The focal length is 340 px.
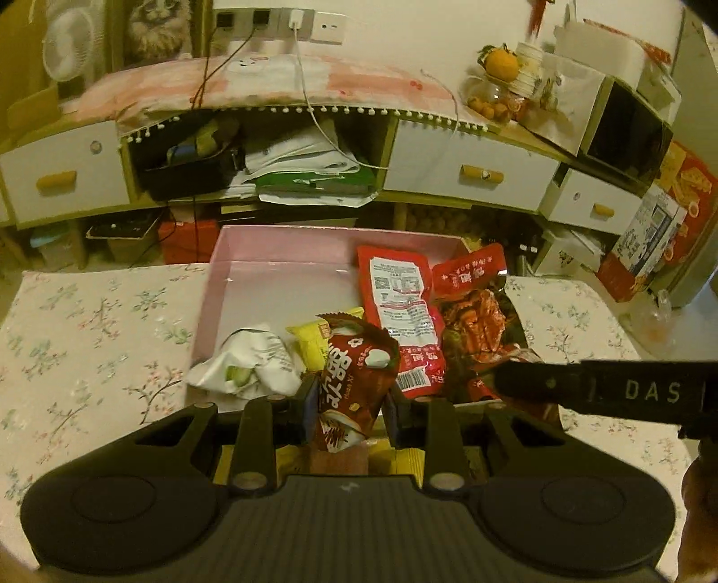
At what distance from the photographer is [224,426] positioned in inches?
3.51

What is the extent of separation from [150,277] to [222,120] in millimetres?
434

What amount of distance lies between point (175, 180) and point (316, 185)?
28.6cm

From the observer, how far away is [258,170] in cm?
62.3

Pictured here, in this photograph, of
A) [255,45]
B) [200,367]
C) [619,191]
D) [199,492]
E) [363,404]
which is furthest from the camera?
[619,191]

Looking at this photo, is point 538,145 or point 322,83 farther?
point 538,145

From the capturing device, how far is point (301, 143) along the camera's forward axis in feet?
2.08

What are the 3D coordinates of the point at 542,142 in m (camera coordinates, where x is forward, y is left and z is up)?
(0.731, -0.534, 0.454)

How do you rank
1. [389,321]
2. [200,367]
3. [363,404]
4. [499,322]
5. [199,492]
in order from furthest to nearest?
[389,321] > [499,322] > [200,367] > [363,404] > [199,492]

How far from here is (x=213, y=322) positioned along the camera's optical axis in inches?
10.27

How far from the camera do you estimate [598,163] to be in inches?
26.89

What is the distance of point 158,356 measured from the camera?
0.24 meters

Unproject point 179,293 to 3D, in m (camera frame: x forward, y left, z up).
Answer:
(0.289, 0.160, 0.013)

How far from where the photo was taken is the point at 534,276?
0.96m

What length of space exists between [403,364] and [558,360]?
0.18 meters

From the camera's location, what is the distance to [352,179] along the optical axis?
0.64 metres

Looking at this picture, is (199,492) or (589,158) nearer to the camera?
(199,492)

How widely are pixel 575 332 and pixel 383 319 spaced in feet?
0.83

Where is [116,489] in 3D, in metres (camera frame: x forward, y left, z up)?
(0.048, 0.047, -0.037)

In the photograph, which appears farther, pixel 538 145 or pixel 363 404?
pixel 538 145

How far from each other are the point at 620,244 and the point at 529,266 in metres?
0.44

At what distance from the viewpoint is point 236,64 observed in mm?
503

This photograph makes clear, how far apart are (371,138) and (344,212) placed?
0.635 ft
